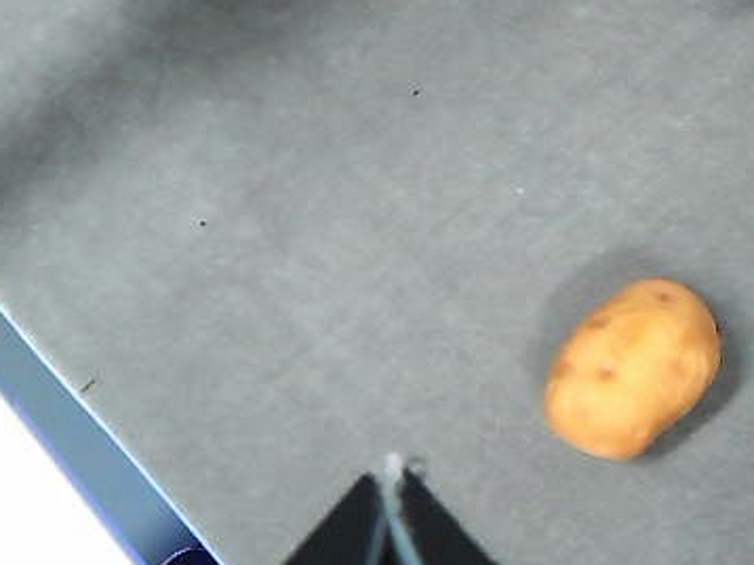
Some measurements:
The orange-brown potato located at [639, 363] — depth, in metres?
Roughly 0.417 metres

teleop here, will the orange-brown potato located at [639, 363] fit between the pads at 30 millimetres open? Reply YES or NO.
NO

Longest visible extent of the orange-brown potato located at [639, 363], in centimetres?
Roughly 9.1 centimetres

